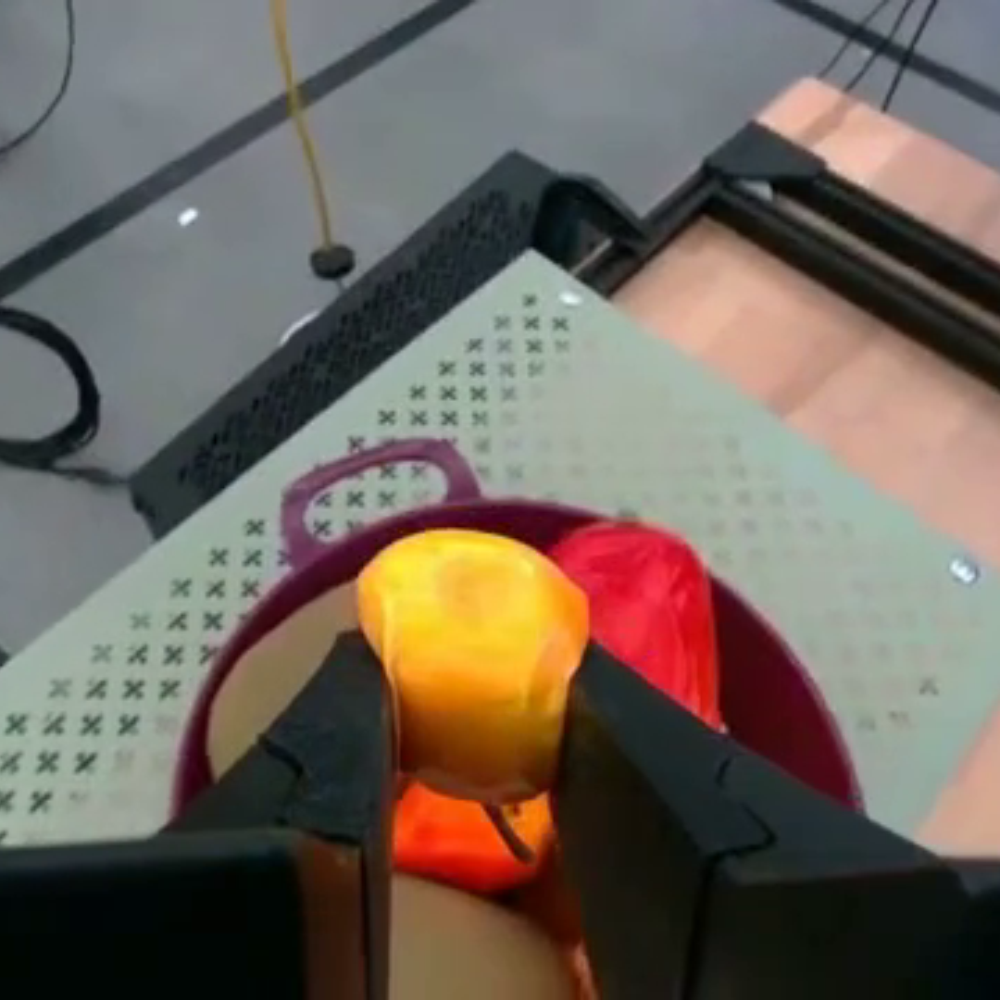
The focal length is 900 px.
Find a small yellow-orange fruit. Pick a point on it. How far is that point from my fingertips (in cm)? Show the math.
Where the fingertips would meet: at (471, 666), depth ≈ 11.0 cm
Small yellow-orange fruit: at (470, 606), depth ≈ 9.2 cm
Forward = object depth - fingertip depth = 9.2 - 11.0 = -1.8 cm
Right of the fingertips ≈ -0.2 cm
Down from the fingertips ≈ -0.9 cm
Distance = √(forward² + right² + down²) = √((-1.8)² + (-0.2)² + (-0.9)²) = 2.0 cm
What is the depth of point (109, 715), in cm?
26.6
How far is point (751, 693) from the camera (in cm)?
21.8
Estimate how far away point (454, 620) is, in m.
0.09
